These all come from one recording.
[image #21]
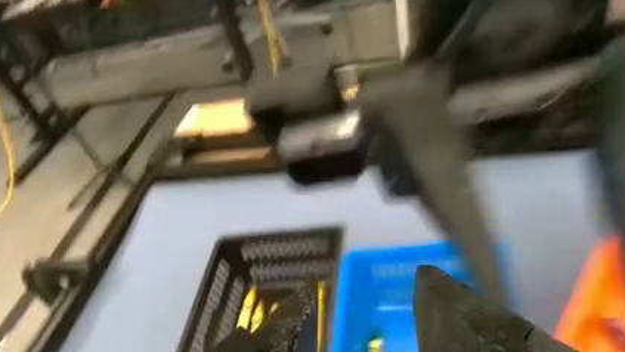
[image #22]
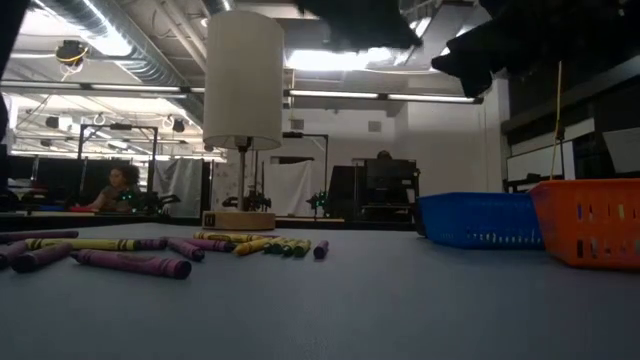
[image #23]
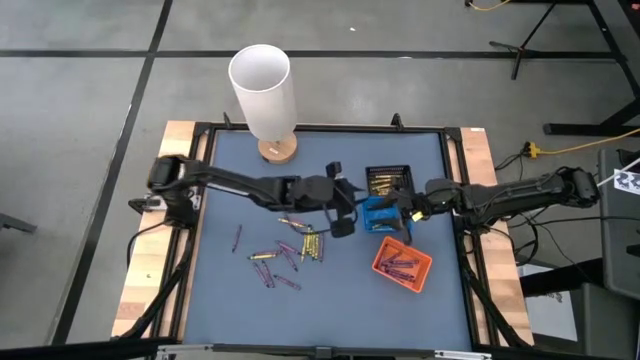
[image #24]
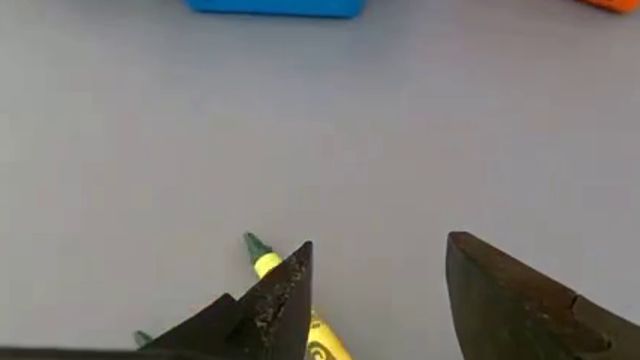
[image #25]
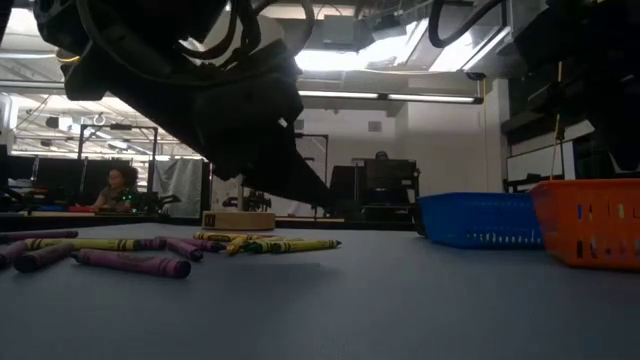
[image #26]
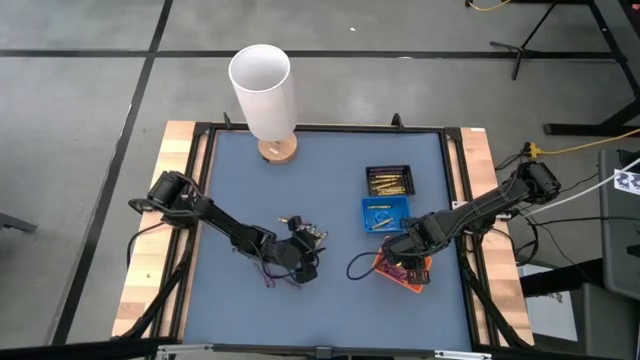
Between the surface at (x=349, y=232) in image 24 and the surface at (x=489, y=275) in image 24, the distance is 0.08 m.
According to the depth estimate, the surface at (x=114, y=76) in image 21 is 3.20 m from the camera.
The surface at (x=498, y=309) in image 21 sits 0.08 m from the camera.
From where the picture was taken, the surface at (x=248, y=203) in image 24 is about 0.17 m away.
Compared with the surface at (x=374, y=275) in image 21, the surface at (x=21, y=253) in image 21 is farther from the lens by 1.63 m.
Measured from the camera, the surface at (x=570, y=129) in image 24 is 0.18 m away.
